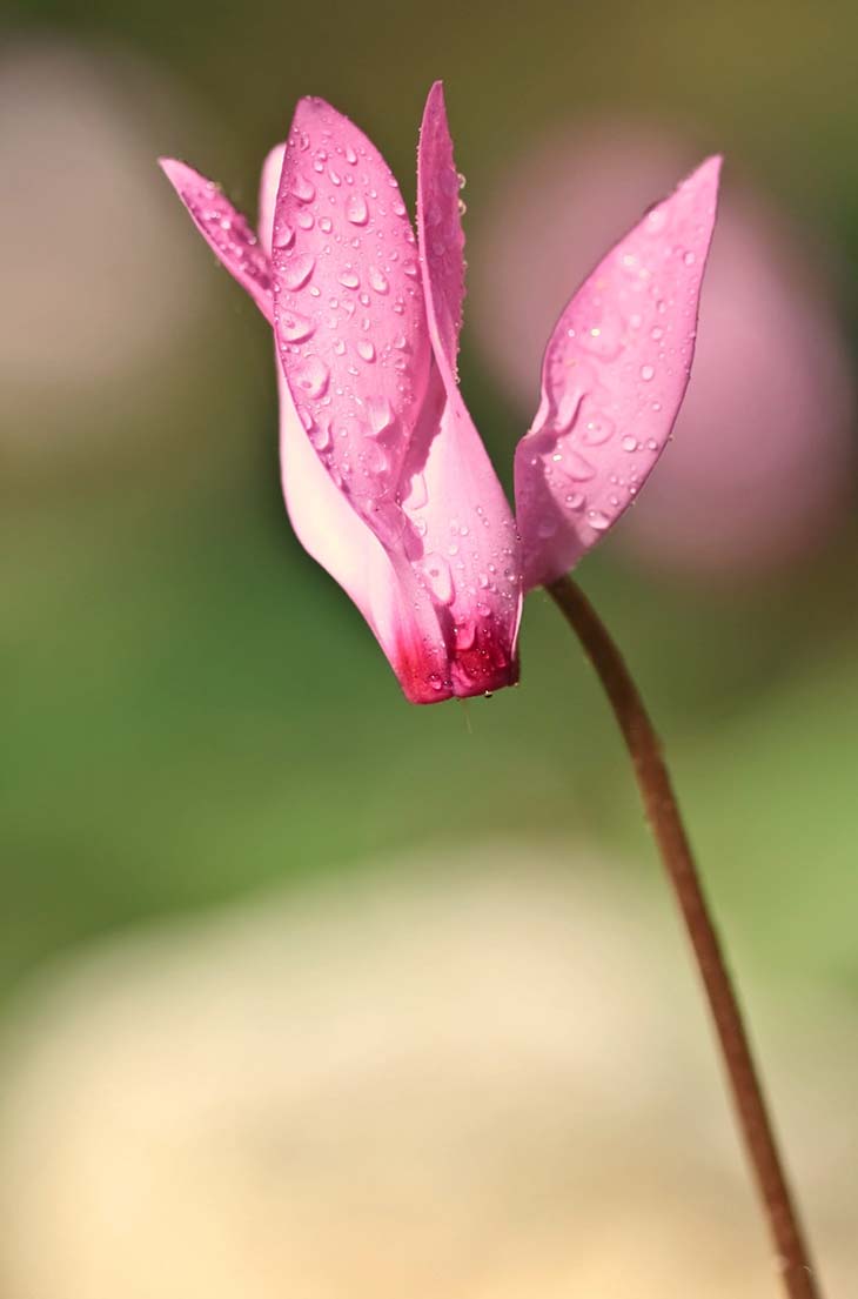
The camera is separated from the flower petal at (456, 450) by 7.0 cm.
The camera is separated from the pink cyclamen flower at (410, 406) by 7.0 cm.
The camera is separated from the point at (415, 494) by 7.1 cm.
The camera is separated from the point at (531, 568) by 6.9 cm.
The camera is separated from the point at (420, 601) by 7.0 cm.
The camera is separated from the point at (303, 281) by 6.8 cm.
